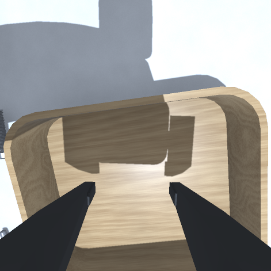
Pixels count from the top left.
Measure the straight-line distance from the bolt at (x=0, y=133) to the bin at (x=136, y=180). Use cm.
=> 14.0 cm
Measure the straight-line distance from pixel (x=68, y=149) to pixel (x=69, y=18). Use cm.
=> 12.0 cm
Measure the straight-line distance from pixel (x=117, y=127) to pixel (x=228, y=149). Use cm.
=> 10.9 cm
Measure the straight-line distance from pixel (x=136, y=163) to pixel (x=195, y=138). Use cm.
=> 6.3 cm
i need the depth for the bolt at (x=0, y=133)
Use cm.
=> 17.9 cm
